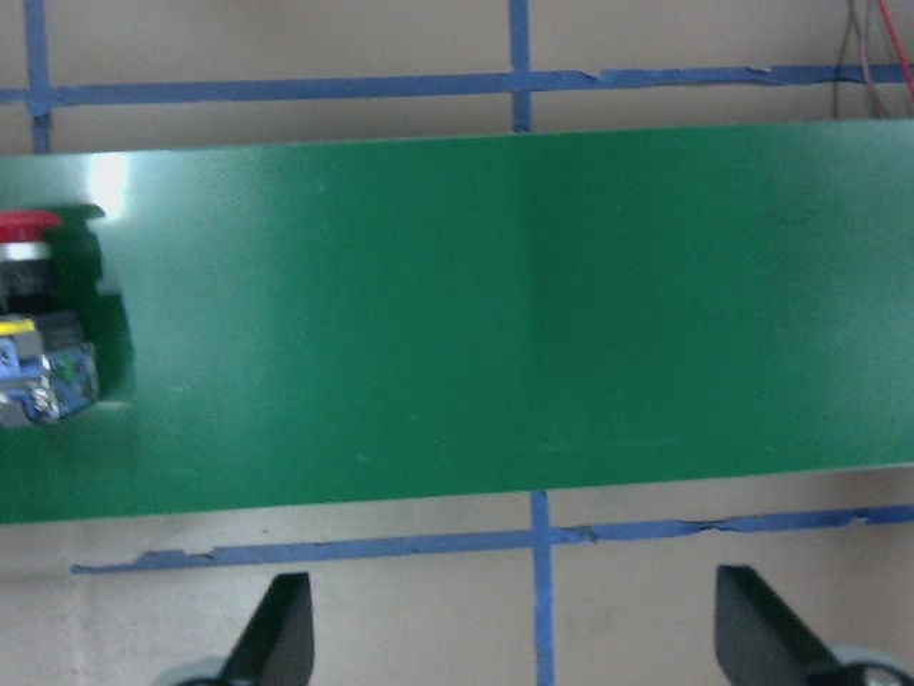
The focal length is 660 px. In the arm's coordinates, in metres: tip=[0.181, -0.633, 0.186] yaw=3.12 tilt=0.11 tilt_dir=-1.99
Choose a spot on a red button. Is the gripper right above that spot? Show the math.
Red button: at (20, 225)
Where the gripper would land: (476, 477)
Gap right in the picture ≈ -0.171 m
Gap up in the picture ≈ 0.105 m
Picture right, in the arm's axes = (cos(yaw), sin(yaw)) = (cos(3.12), sin(3.12)) = (-1.000, 0.022)
Picture up, in the arm's axes = (-sin(yaw), cos(yaw)) = (-0.022, -1.000)
Move = gap right × picture right + gap up × picture up = -0.171 × (-1.000, 0.022) + 0.105 × (-0.022, -1.000) = (0.169, -0.109) m
Goal = tip + move = (0.181, -0.633) + (0.169, -0.109) = (0.350, -0.742) m
Distance to move = √(0.169² + (-0.109)²) = 0.201 m
Lined up (within 0.02 m)? 0.201 ≥ 0.02, so no
